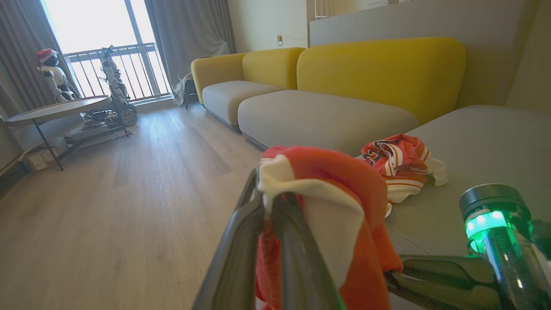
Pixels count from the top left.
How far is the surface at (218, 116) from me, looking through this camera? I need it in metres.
Its depth is about 2.284 metres.
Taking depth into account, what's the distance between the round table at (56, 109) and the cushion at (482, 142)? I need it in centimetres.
Straight line: 274.9 centimetres.
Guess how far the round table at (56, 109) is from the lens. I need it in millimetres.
The depth is 1723 millimetres.
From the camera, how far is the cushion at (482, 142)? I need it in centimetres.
About 60.2 centimetres from the camera.
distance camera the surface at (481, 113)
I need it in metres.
About 0.792 metres from the camera.
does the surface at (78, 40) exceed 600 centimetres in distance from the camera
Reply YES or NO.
NO
